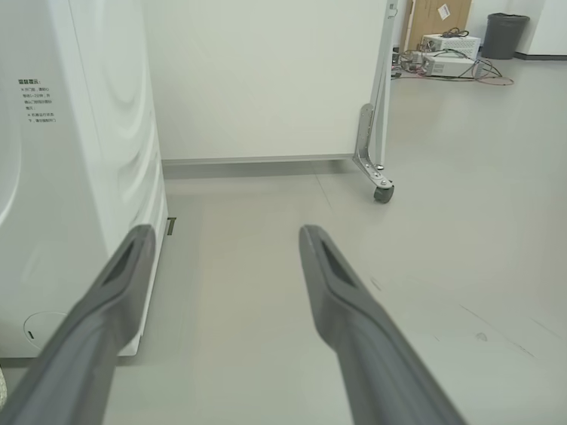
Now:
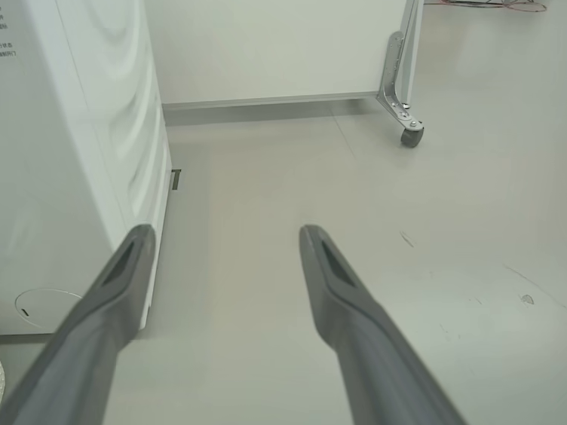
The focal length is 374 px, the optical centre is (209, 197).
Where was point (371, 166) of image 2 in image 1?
[347, 219]
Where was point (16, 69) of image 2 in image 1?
[54, 131]
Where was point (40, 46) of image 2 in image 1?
[73, 115]
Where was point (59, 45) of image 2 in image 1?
[86, 114]
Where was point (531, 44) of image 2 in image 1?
[498, 114]
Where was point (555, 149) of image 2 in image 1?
[514, 207]
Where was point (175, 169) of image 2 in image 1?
[170, 217]
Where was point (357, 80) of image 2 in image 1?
[334, 143]
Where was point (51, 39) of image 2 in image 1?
[81, 110]
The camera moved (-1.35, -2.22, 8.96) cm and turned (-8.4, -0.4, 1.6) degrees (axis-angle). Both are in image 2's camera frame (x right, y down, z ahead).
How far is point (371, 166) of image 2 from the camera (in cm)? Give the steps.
Match in image 1: (347, 219)
Lens distortion: small
Corrected for the turn = (347, 219) rotated by (8.4, 0.4, -1.6) degrees = (350, 160)
Shift in x = 350 - 371 = -21 px
Pixels from centre = 350 - 209 = 141 px
Depth = (focal length · move right - pixels from centre · move ahead) / shift = (374 · (-1.35) - 141 · 8.96) / (-21) = (-504.9 - 1263.36) / (-21) = -1768.26 / (-21) = 84.2 cm
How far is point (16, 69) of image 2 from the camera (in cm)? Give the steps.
Match in image 1: (54, 131)
Lens distortion: small
Corrected for the turn = (54, 131) rotated by (8.4, 0.4, -1.6) degrees = (49, 77)
Shift in x = 49 - 16 = 33 px
Pixels from centre = 49 - 209 = -160 px
Depth = (focal length · move right - pixels from centre · move ahead) / shift = (374 · (-1.35) - (-160) · 8.96) / 33 = (-504.9 - (-1433.6)) / 33 = 928.7 / 33 = 28.1 cm
